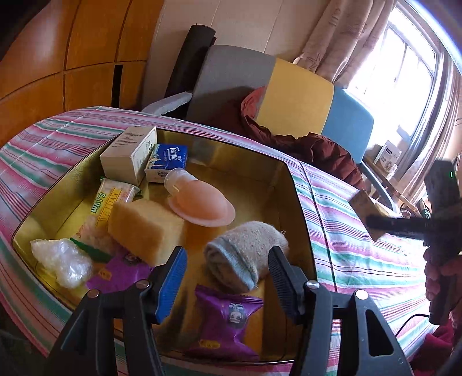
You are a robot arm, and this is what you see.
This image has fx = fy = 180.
distance from the blue tissue pack at (169,163) to the purple wrapper at (227,321) is roughly 198 mm
Seen from the camera, the blue tissue pack at (169,163) lies at a depth of 225 mm.
For the rolled grey sock at (245,254), the width is 72 mm.
Seen from the camera, the cream carton at (126,153) lies at a depth of 186 mm.
Measured from the camera, the rolled grey sock at (245,254) is 139 mm away.
Of the yellow sponge at (144,228) and the purple wrapper at (227,321), the camera is closer to the purple wrapper.
